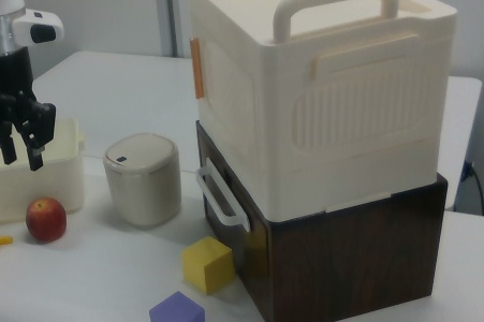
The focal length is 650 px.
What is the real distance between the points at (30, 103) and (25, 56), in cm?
6.3
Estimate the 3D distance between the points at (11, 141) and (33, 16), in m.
0.198
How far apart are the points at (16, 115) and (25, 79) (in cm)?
5.2
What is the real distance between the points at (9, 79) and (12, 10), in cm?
8.8
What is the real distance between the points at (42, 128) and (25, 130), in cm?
3.3
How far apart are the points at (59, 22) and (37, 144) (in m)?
0.168
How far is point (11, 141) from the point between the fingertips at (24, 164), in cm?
3.9
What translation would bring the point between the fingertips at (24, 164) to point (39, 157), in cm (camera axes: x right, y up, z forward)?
2.7, 0.9, -3.0
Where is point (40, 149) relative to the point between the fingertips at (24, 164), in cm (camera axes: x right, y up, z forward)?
2.9, 2.0, -3.1
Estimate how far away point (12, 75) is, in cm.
85.1
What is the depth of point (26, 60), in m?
0.863
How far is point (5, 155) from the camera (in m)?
0.952
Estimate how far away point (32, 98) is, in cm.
88.6
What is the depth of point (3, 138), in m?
0.943
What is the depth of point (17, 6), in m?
0.821
